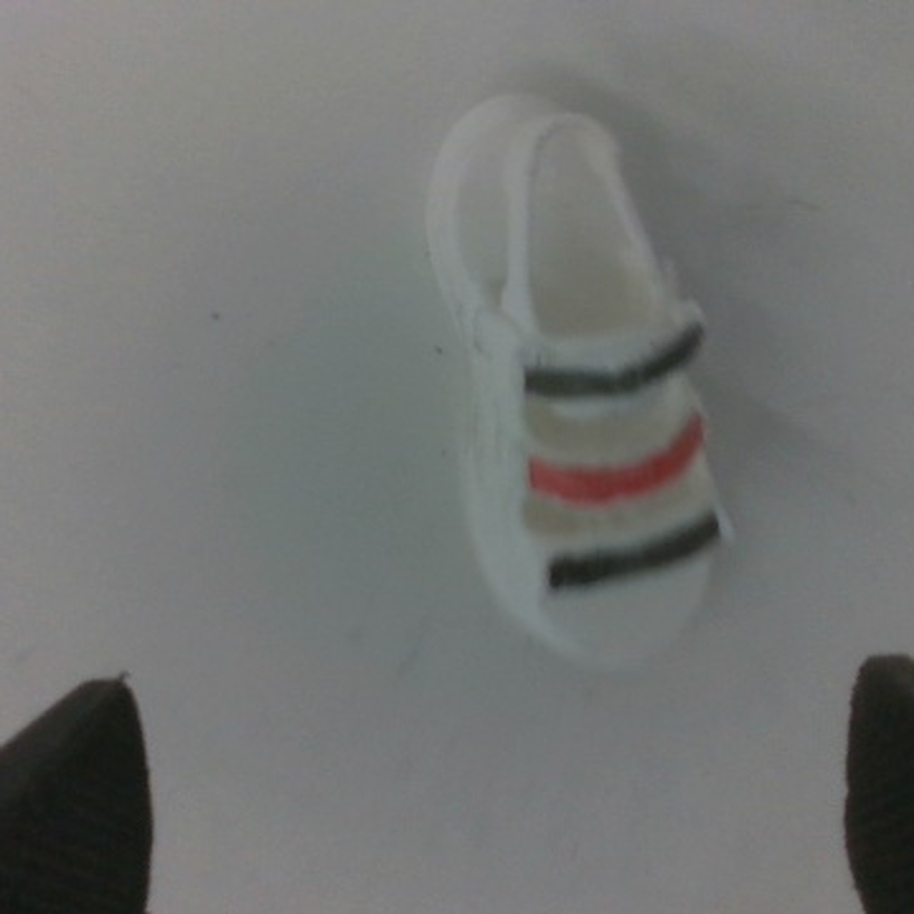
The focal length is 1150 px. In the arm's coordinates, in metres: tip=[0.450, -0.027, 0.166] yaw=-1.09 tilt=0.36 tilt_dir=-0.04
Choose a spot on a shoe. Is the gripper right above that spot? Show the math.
Shoe: pixel (600, 529)
Going straight down, the gripper lands at: (368, 541)
Error right in the image ≈ 0.047 m
Error up in the image ≈ 0.004 m
Image right, in the arm's axes = (cos(yaw), sin(yaw)) = (cos(-1.09), sin(-1.09)) = (0.462, -0.887)
Image up, in the arm's axes = (-sin(yaw), cos(yaw)) = (0.887, 0.462)
Move = error right * image right + error up * image up = 0.047 * (0.462, -0.887) + 0.004 * (0.887, 0.462) = (0.025, -0.040) m
Target = tip + move = (0.450, -0.027) + (0.025, -0.040) = (0.475, -0.067) m
Length of the move = sqrt(0.025^2 + (-0.040)^2) = 0.047 m
Lined up (within 0.02 m)? 0.047 >= 0.02, so no
